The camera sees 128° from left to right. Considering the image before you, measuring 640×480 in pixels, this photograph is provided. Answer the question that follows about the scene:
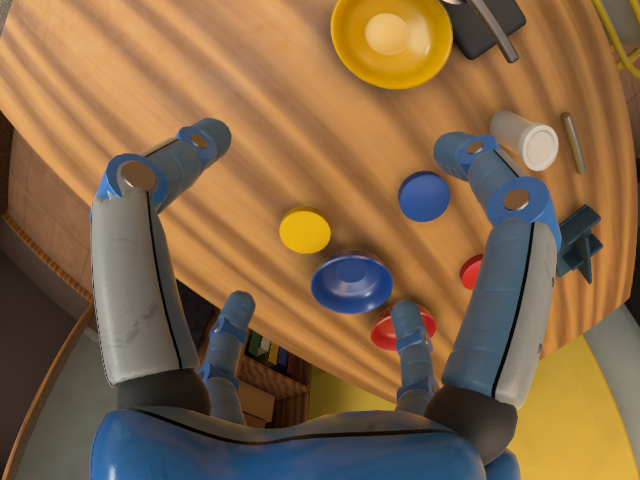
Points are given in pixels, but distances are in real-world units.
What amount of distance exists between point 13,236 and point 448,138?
2762 millimetres

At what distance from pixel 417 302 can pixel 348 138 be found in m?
0.289

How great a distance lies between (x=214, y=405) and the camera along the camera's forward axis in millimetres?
97

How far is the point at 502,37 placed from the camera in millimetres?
150

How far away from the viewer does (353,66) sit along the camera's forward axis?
0.723 feet

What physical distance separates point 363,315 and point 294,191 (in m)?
0.248

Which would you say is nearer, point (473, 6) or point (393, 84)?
point (473, 6)

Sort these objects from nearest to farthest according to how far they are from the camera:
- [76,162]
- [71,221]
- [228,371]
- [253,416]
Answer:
[228,371] → [76,162] → [253,416] → [71,221]

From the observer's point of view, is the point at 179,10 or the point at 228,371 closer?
the point at 228,371

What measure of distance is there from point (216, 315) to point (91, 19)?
158.3cm

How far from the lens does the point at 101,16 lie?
0.648 ft

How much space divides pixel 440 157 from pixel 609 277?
0.682 meters

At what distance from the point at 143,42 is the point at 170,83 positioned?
0.066 metres

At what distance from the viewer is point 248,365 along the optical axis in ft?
3.535

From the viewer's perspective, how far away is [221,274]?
1.401 feet

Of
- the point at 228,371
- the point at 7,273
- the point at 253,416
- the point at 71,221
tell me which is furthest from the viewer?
the point at 7,273

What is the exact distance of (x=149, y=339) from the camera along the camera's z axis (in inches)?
1.62

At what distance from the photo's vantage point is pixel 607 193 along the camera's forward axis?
29.5 centimetres

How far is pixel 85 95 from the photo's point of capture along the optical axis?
257 mm

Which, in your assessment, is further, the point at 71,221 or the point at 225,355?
the point at 71,221

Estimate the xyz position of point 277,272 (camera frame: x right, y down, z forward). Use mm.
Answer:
(-63, 48, 417)

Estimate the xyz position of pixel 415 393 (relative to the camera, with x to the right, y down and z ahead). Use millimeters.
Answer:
(43, 70, 112)

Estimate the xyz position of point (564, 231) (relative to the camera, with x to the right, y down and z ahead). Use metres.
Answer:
(0.370, -0.013, 0.321)
